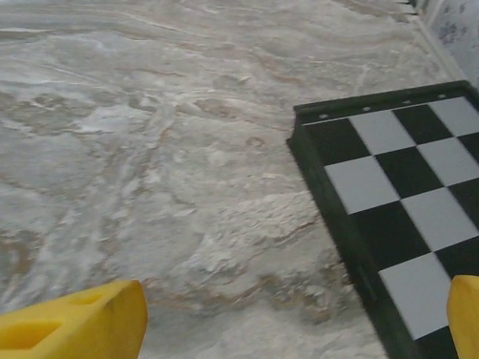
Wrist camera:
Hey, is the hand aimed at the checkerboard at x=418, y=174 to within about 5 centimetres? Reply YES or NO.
NO

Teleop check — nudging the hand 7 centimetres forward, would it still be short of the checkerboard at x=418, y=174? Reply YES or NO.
YES

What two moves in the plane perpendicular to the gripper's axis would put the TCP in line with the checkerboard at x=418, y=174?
right by 9.0 centimetres, down by 5.5 centimetres

